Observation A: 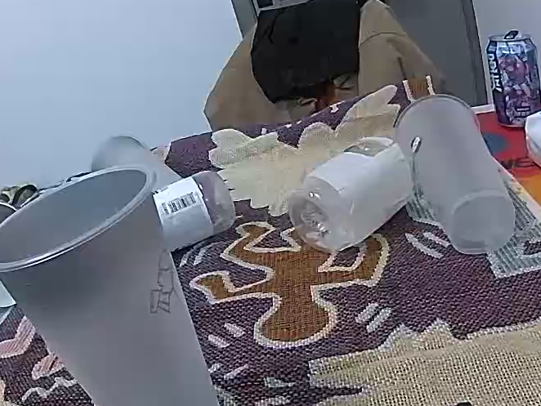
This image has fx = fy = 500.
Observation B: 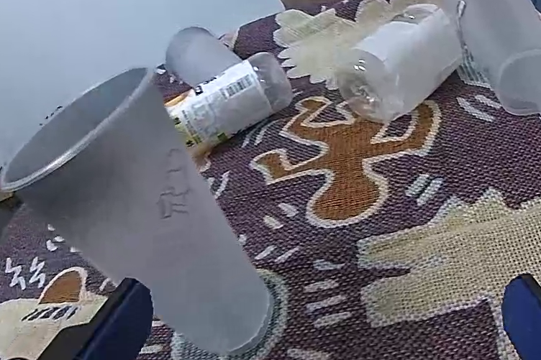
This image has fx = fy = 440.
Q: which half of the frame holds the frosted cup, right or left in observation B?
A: left
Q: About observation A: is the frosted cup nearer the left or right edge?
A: left
